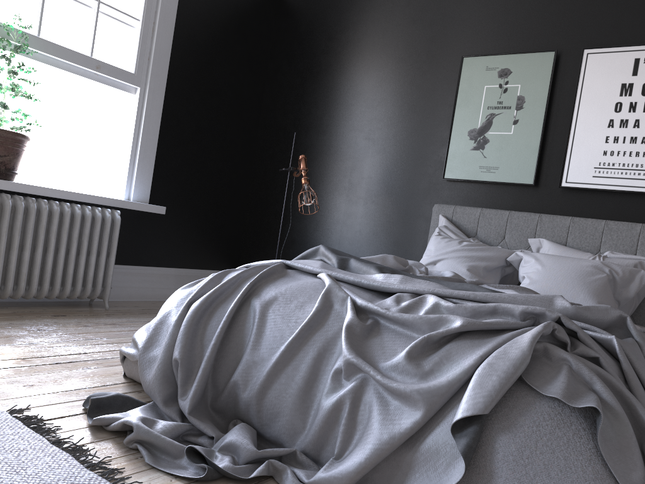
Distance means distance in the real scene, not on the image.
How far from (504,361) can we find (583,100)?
3214 millimetres

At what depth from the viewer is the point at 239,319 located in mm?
2410

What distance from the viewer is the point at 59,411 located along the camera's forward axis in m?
2.26

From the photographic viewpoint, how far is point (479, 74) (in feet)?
15.5

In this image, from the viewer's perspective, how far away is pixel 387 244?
17.0 feet

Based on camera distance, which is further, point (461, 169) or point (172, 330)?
point (461, 169)

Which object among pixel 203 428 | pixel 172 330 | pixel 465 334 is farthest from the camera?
pixel 172 330

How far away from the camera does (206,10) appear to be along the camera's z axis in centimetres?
545

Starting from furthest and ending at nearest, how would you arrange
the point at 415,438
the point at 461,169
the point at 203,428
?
the point at 461,169
the point at 203,428
the point at 415,438

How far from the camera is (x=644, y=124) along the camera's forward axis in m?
3.98

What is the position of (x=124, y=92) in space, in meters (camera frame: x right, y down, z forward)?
(-1.72, -1.39, 4.84)

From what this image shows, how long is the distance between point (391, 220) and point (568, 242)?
1602 millimetres

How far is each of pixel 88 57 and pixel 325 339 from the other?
3509 mm

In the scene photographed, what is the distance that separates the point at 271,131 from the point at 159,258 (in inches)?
73.4

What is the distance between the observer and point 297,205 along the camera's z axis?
5.85 m

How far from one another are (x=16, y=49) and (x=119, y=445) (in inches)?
120

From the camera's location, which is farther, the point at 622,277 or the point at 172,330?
the point at 622,277

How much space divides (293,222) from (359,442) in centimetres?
412

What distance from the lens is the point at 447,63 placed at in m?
4.96

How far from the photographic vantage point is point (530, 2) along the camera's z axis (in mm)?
4568

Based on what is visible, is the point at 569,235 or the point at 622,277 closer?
the point at 622,277

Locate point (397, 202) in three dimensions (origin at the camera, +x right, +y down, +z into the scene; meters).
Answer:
(0.70, -0.47, 5.16)

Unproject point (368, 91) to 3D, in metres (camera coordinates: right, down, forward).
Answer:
(0.44, -1.57, 5.43)
